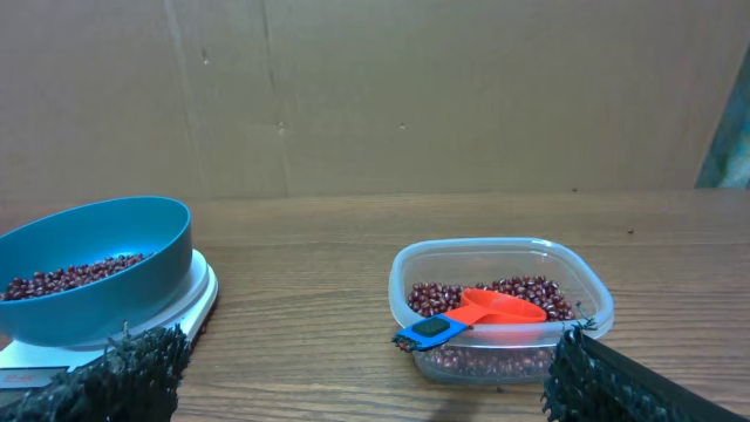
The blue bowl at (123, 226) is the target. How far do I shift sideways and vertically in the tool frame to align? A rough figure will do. 26 centimeters left, 11 centimeters down.
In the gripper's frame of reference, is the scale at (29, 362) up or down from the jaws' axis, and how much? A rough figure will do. 17 centimeters down.
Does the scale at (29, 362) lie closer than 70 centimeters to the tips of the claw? Yes.
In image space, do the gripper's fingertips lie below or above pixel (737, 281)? Below.
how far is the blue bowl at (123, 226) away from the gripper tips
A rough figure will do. 40 centimeters.
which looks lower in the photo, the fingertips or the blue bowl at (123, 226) The fingertips.
